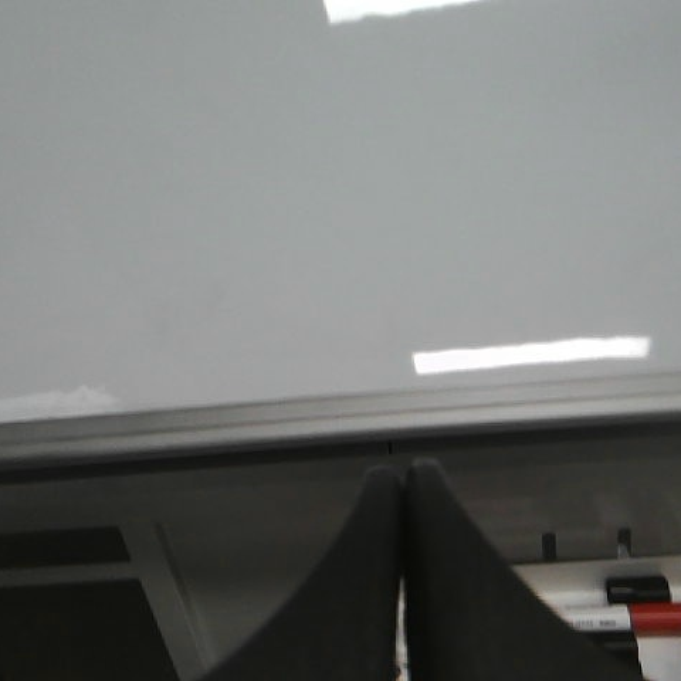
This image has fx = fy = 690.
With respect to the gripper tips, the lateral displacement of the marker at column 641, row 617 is 123 mm right.
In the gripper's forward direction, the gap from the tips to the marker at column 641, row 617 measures 182 mm.
